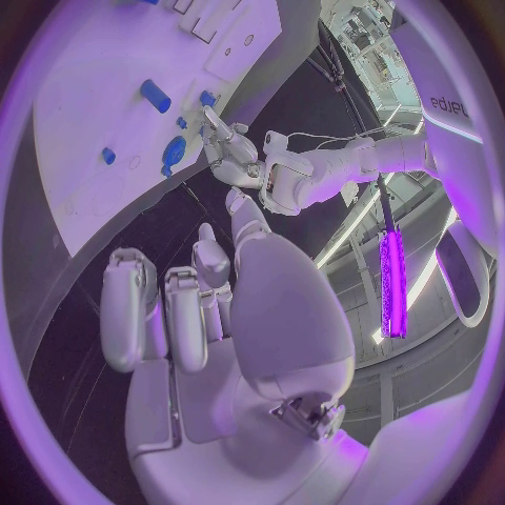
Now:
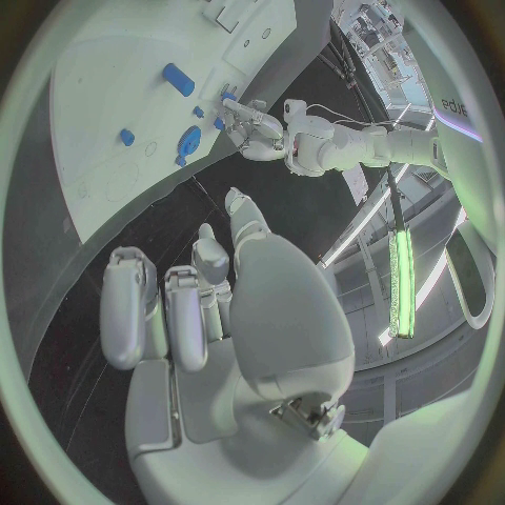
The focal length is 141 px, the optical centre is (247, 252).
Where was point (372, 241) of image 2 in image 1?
[364, 241]
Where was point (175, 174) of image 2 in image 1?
[161, 183]
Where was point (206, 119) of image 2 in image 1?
[190, 129]
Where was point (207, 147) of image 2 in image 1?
[194, 155]
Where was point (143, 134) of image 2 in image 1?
[125, 150]
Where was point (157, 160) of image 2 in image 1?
[141, 172]
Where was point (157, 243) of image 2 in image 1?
[148, 251]
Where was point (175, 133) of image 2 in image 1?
[158, 145]
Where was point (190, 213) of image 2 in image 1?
[181, 219]
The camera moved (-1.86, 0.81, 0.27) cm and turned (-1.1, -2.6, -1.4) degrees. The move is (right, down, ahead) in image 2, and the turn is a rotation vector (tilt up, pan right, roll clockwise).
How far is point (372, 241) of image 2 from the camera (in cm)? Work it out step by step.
Same point in image 1: (364, 241)
Lens distortion: too large to triangulate
Depth by eye ≈ 240.2 cm
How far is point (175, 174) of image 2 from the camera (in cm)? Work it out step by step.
Same point in image 1: (161, 183)
Lens distortion: too large to triangulate
Depth by eye ≈ 31.8 cm
